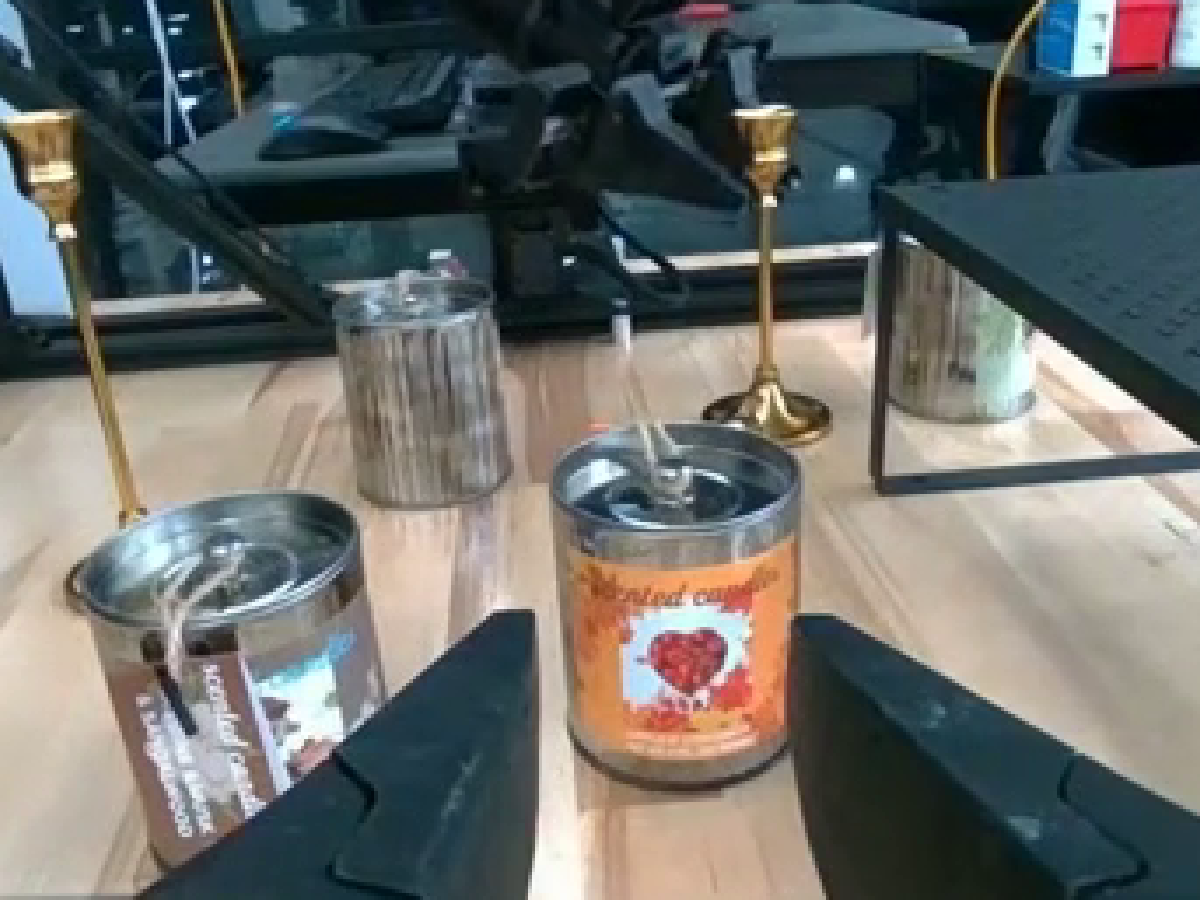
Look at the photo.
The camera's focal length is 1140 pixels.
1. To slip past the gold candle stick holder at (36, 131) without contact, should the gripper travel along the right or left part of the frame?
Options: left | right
right
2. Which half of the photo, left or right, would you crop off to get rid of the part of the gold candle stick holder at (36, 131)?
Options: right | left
left
